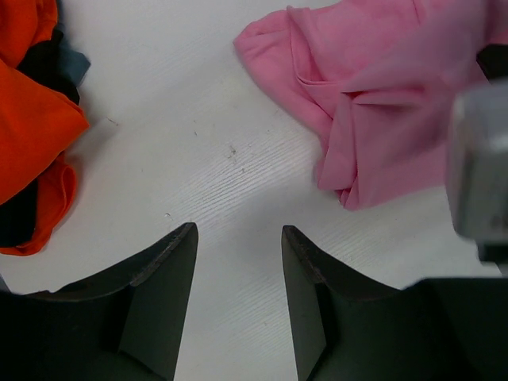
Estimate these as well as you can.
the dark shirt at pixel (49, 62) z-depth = 29.2cm
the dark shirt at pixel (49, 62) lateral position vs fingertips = left: 18.8cm
